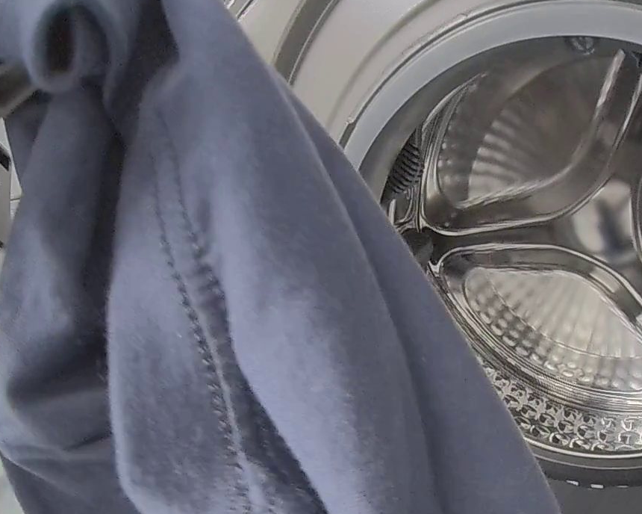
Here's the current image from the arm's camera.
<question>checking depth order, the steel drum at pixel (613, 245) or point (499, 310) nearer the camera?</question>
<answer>The steel drum at pixel (613, 245)</answer>
